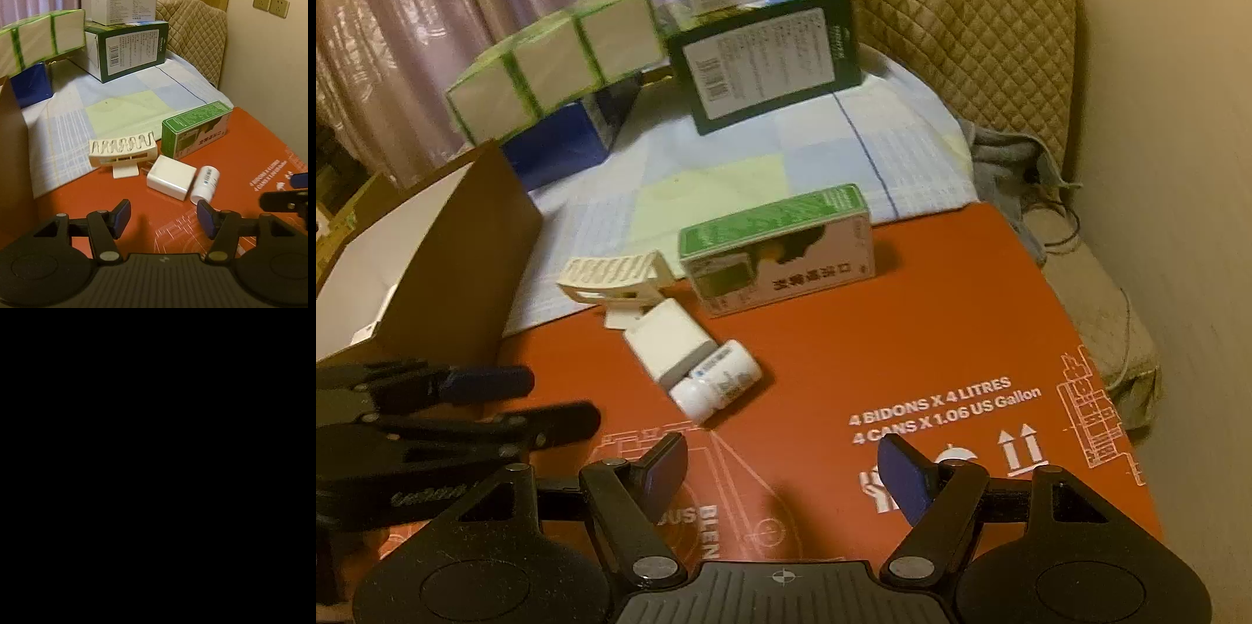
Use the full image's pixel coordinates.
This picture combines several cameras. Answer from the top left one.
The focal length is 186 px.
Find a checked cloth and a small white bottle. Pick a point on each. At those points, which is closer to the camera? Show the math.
Checked cloth: at (119, 109), depth ≈ 32.9 cm
Small white bottle: at (205, 183), depth ≈ 21.5 cm
Comparison: 21.5 < 32.9
Closer: small white bottle
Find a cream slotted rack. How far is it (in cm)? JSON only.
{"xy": [123, 149], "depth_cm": 22.0}
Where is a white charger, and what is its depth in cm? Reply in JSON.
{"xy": [171, 180], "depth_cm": 21.6}
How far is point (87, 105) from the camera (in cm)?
33.3
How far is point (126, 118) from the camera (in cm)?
31.4
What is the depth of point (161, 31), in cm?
39.6
